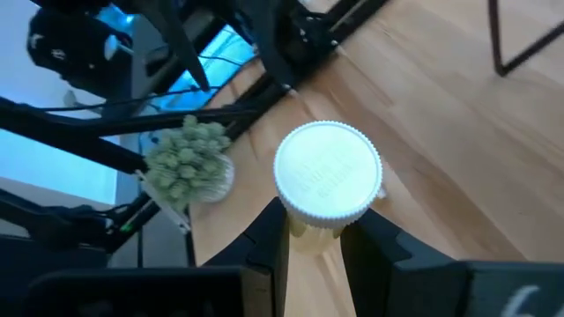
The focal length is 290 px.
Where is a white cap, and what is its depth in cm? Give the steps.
Position in the image: (328, 164)
Opposite edges: (274, 174), (382, 174)
Span in the image = 382 - 274 = 108 px
True span ≈ 2.6 cm
Distance = focal length · true span / span in the image = 290 · 2.6 / 108 = 7.0 cm
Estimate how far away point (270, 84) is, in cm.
54.5
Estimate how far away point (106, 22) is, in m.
2.135
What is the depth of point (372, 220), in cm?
8.2
